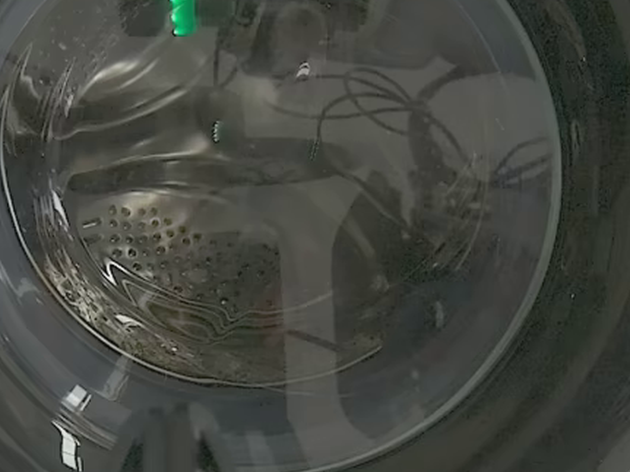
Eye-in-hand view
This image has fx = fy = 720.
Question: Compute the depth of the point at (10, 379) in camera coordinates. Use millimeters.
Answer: about 350 mm

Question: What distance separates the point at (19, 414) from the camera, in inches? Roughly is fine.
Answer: about 14 in

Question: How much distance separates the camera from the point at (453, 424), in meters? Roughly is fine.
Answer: about 0.37 m

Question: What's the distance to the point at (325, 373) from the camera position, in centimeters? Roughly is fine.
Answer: about 39 cm

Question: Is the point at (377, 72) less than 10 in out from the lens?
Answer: no

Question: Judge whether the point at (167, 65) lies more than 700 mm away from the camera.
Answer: no

